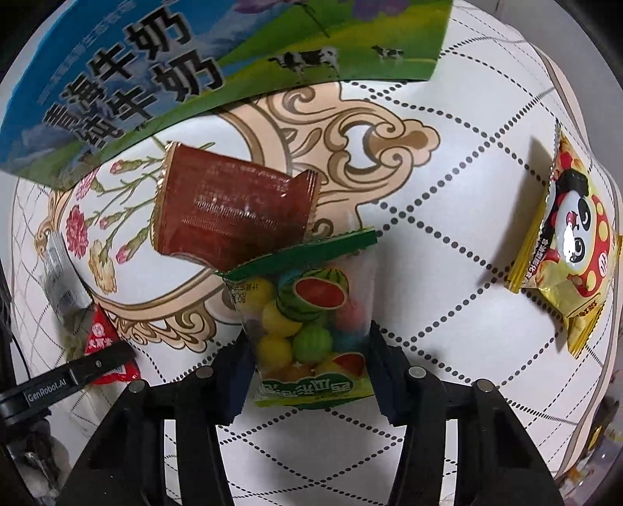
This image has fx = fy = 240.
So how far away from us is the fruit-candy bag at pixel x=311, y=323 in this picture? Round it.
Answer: Approx. 9 centimeters.
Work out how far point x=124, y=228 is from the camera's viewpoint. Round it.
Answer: Approx. 14 centimeters.
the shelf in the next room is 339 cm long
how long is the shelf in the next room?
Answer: 339 cm
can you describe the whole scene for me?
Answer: a black gripper is reaching over a white quilted-pattern surface with gold scrollwork and pink flowers, right by a clear bag of colourful fruit-shaped candies. a shiny brown packet sits just behind the bag, and a yellow and red packet with a cartoon face is off to the right. a blue and green package with chinese writing and cows fills the top left.
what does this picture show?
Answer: a black gripper at a bag of fruit-shaped candies on a patterned white surface, with several other snack packets around it.
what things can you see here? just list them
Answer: fruit candy bag, brown packet, yellow cartoon packet, blue and green package, small red packet, silvery packet, black gripper
